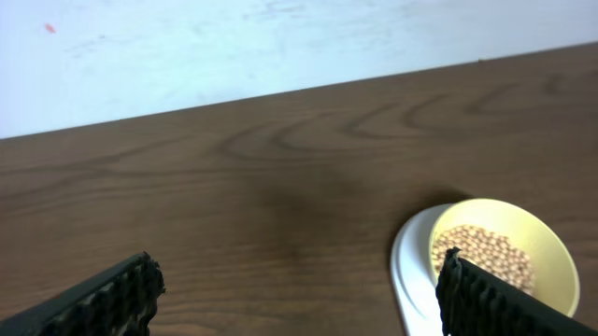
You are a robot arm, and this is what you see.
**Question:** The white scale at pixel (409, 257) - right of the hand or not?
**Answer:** yes

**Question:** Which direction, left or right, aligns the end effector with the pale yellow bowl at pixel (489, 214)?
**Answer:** right

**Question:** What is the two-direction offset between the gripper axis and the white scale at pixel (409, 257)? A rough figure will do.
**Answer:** 11cm right; 15cm down

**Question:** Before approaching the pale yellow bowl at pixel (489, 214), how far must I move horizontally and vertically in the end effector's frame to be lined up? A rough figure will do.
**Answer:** 19cm right; 10cm down

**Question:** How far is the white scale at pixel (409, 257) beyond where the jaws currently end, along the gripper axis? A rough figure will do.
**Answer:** around 17cm

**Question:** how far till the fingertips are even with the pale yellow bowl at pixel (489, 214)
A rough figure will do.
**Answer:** around 18cm

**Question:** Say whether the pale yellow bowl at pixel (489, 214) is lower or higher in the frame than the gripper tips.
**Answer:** higher

